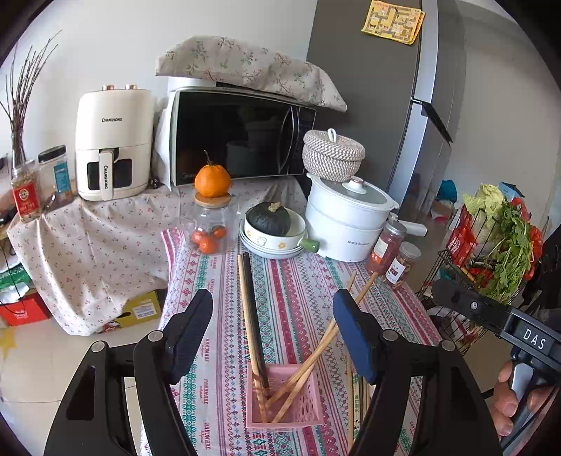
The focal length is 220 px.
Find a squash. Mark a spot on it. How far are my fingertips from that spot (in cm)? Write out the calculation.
Where the fingertips would meet: pixel (273, 292), depth ~ 13.1 cm
Squash: pixel (267, 217), depth ~ 48.5 cm
Forward = object depth - fingertip depth = 48.5 - 13.1 = 35.4 cm
Right of the fingertips ~ -1.4 cm
Down from the fingertips ~ -7.8 cm
Total distance = sqrt(forward**2 + right**2 + down**2) = sqrt(35.4**2 + (-1.4)**2 + (-7.8)**2) = 36.3 cm
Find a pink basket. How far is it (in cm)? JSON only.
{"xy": [304, 412], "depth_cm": 19.0}
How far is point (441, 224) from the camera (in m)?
2.14
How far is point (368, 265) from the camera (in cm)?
53.8
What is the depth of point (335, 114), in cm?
76.4
